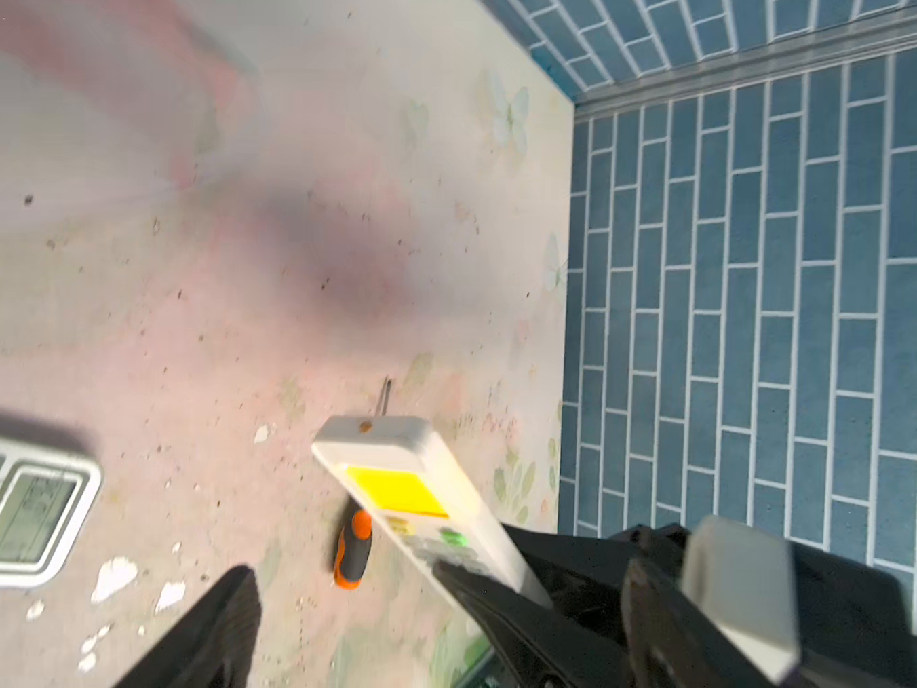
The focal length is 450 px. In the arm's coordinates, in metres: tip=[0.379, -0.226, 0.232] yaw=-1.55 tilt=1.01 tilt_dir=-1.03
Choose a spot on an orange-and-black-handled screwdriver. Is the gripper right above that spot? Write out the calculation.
Orange-and-black-handled screwdriver: pixel (356, 533)
Where the gripper would land: (62, 427)
Error right in the picture ≈ 0.175 m
Error up in the picture ≈ -0.111 m
Picture right, in the arm's axes = (cos(yaw), sin(yaw)) = (cos(-1.55), sin(-1.55)) = (0.021, -1.000)
Picture up, in the arm's axes = (-sin(yaw), cos(yaw)) = (1.000, 0.021)
Move = error right · picture right + error up · picture up = 0.175 · (0.021, -1.000) + (-0.111) · (1.000, 0.021) = (-0.107, -0.177) m
New position = tip + move = (0.379, -0.226) + (-0.107, -0.177) = (0.272, -0.403) m
Distance to move = √((-0.107)² + (-0.177)²) = 0.207 m
Lined up (within 0.02 m)? 0.207 ≥ 0.02, so no
